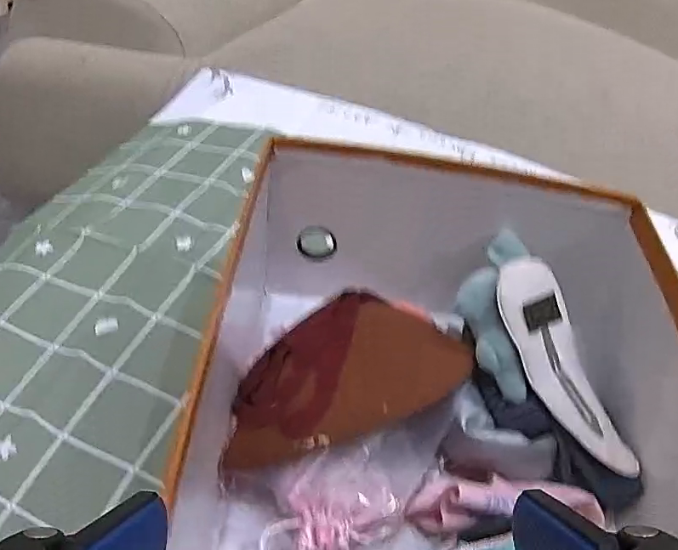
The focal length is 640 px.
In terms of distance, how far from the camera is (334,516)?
245 millimetres

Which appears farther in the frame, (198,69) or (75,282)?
(198,69)

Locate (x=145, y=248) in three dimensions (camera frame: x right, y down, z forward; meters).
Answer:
(-0.125, -0.019, 0.401)

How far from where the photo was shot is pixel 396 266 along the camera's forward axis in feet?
1.252

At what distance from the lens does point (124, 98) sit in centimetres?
70.8

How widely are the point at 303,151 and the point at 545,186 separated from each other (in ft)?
0.440

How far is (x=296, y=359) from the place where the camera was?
0.910 ft

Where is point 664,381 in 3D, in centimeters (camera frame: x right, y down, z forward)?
(15.9, 4.8, 27.8)

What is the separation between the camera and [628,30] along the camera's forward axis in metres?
1.066

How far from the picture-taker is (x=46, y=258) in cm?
38.5

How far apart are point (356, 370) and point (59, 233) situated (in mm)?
249

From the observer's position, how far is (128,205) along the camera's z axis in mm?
436

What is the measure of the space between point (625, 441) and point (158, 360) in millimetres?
256

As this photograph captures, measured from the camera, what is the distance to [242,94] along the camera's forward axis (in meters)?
0.594

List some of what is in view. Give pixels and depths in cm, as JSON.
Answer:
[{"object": "white slipper", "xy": [558, 360], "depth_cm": 29.6}, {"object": "pink drawstring pouch", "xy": [328, 529], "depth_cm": 24.1}, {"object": "light-blue plush", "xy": [493, 309], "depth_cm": 29.4}, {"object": "brown pouch", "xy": [361, 377], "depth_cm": 27.1}]

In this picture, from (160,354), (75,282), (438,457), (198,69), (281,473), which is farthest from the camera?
(198,69)

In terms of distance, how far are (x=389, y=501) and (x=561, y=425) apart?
0.093 meters
